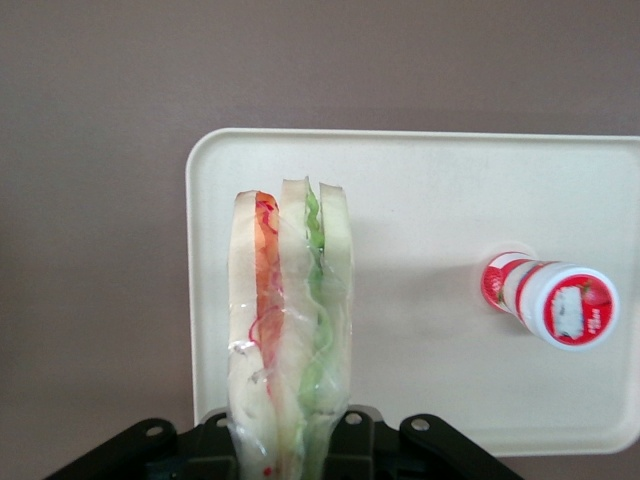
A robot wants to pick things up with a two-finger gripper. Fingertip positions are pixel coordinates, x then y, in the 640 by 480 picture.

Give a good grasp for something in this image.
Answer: [[529, 348], [573, 248]]

